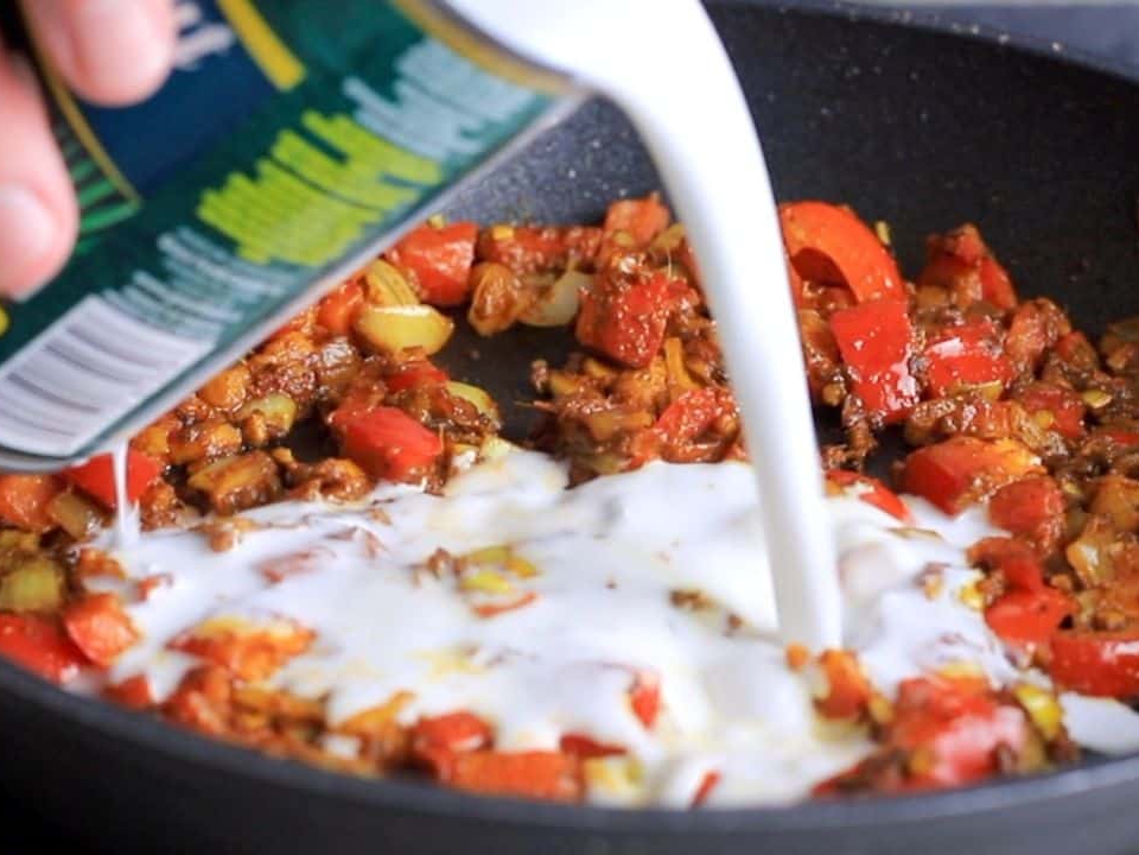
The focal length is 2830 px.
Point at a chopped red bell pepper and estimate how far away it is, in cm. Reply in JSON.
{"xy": [515, 774], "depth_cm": 46.1}
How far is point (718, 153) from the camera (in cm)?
46.9
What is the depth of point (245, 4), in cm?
41.0
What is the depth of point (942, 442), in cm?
58.6
